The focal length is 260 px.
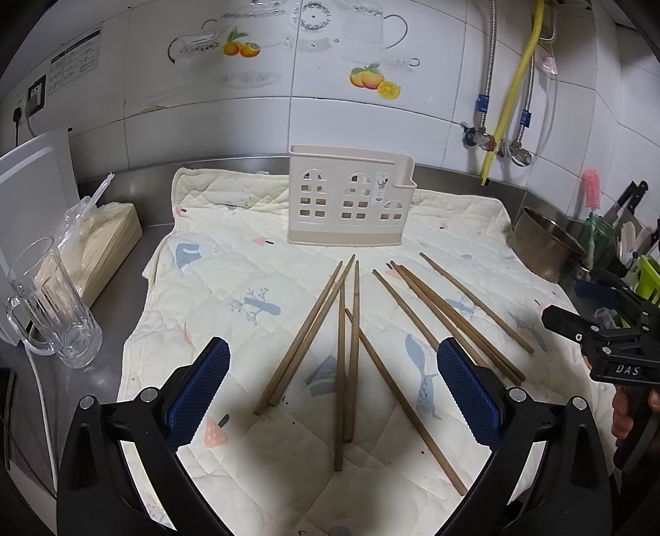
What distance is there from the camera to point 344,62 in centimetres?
34.3

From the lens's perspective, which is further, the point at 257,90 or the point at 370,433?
the point at 257,90

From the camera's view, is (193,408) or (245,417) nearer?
(193,408)

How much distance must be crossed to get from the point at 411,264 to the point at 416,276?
0.094ft

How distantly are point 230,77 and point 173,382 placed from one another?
0.457 metres

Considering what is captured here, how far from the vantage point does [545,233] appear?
355 millimetres

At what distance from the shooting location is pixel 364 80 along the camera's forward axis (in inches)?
14.53

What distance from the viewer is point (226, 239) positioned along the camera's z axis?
0.379 meters

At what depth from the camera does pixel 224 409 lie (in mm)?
183

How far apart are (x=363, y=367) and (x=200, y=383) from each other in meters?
0.184

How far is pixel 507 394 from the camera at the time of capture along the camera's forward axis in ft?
0.200

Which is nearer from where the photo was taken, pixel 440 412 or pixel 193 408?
pixel 193 408

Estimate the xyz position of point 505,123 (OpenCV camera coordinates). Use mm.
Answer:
(399, -330, 415)

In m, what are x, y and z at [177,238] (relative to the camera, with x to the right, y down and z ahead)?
(-0.237, -0.046, 0.348)

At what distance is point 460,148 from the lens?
1.561 ft

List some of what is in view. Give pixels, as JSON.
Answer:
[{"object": "glass mug", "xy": [50, 306]}]

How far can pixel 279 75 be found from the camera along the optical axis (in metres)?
0.341

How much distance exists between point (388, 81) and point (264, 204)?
1.070 ft
